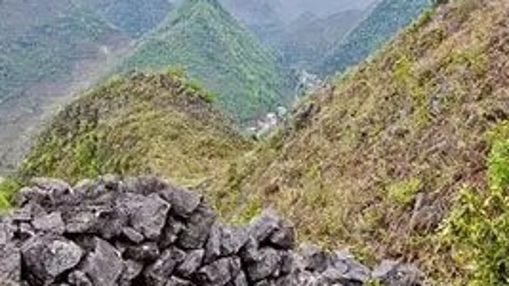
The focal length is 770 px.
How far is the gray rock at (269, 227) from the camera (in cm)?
443.8
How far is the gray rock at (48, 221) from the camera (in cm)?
349.0
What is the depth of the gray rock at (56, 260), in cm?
332.4
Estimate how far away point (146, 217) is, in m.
3.752
